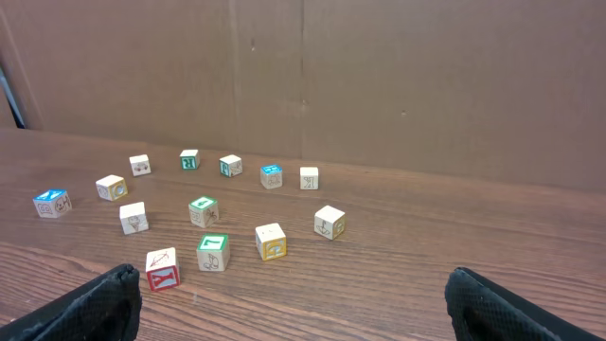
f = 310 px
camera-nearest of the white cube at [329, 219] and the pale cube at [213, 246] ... the pale cube
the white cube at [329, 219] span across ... 43 mm
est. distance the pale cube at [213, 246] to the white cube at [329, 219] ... 148 mm
